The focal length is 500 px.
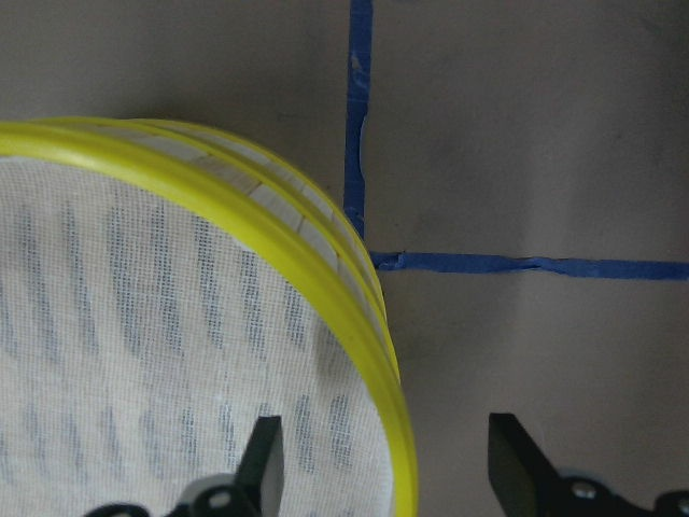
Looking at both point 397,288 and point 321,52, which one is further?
point 397,288

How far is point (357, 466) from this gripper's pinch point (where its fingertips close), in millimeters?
24

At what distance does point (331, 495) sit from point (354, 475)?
1.3cm

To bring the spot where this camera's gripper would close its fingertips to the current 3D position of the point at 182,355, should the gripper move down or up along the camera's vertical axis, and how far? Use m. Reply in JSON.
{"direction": "up", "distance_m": 0.026}

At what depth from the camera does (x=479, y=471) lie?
28.7cm

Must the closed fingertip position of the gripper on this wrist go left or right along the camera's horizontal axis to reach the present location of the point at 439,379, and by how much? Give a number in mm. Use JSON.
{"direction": "right", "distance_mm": 37}

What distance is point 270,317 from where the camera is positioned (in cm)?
16.2

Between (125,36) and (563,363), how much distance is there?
0.885 ft

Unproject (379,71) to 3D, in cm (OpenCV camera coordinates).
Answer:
(1.3, -8.3, 22.5)

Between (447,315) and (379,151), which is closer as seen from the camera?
(379,151)

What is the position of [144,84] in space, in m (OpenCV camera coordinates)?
(-0.094, -0.078, 0.226)

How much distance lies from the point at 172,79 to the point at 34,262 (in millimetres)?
108

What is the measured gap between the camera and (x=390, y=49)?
0.223 metres

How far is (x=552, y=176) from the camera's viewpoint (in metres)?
0.239

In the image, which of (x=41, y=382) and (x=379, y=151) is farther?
(x=379, y=151)

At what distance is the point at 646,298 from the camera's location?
25.8cm

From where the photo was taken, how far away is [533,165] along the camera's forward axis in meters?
0.238

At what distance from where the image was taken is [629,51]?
224mm

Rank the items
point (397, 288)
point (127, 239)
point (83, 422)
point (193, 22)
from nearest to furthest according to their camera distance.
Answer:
point (127, 239), point (83, 422), point (193, 22), point (397, 288)

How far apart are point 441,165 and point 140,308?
148mm

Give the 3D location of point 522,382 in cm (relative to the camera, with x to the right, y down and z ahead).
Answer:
(9.4, 7.0, 27.1)

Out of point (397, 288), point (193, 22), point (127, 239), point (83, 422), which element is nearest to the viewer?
point (127, 239)

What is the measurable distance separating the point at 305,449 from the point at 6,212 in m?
0.125

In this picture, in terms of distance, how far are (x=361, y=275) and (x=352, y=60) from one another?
10.8 centimetres

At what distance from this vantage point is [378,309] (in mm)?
172

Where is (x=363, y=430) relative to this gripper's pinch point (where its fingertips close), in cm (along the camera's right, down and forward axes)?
(-0.7, 0.0, 1.2)

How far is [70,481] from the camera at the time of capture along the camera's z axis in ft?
0.604
